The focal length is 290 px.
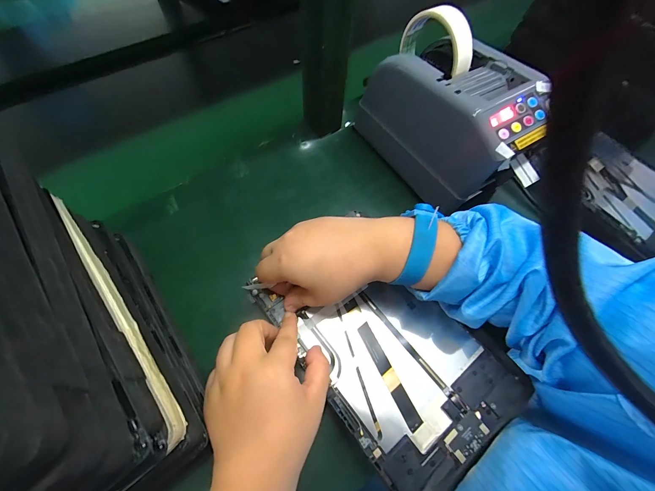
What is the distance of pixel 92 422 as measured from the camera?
116 millimetres

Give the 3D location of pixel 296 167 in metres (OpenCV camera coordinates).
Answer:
(-0.043, -0.108, 0.395)

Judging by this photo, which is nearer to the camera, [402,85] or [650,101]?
[402,85]

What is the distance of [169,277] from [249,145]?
0.214m

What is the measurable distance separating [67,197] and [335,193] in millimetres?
310

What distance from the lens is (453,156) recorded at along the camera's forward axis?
302 mm

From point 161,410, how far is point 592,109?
2.612 ft

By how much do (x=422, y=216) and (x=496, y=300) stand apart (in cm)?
8.8

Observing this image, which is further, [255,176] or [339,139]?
[339,139]

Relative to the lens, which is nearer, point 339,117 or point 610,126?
point 339,117

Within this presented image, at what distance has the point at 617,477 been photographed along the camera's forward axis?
161 millimetres

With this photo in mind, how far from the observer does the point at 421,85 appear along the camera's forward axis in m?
0.296

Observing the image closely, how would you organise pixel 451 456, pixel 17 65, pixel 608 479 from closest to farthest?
pixel 608 479 < pixel 451 456 < pixel 17 65

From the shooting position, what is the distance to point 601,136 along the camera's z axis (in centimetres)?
44.0

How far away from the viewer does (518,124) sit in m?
0.263

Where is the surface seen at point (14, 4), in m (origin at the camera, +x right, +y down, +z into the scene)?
(-0.943, -0.727, 0.870)

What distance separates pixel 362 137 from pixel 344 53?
11.0 cm

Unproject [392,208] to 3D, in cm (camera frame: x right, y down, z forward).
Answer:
(8.2, -4.8, 36.7)

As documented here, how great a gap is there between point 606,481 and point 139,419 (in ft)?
0.848

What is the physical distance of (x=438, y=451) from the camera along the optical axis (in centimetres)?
23.8

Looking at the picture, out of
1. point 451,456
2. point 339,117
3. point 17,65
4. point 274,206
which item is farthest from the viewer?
point 17,65

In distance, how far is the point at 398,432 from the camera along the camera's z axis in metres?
0.243

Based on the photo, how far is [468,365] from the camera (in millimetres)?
271
